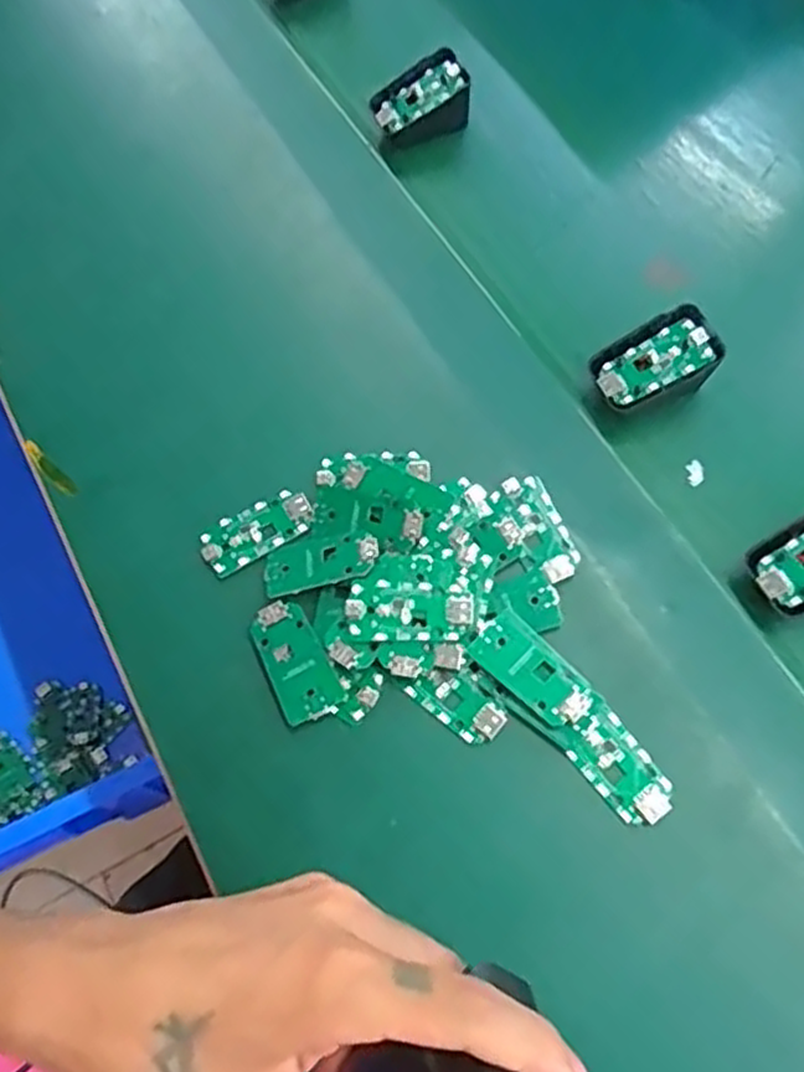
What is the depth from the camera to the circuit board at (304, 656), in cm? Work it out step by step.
Opposite edges: (272, 602), (322, 718)
Actual size across the view ≈ 6.6 cm
Size in the image = √((322 − 272)² + (718 − 602)²) = 126 px
Focal length ≈ 800 px
Depth = focal length × actual size ÷ size in the image = 800 × 6.6 ÷ 126 = 41.9 cm
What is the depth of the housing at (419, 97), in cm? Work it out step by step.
Opposite edges: (380, 130), (470, 77)
Actual size across the view ≈ 7.5 cm
Size in the image = √((470 − 380)² + (130 − 77)²) = 104 px
Depth = focal length × actual size ÷ size in the image = 800 × 7.5 ÷ 104 = 57.7 cm
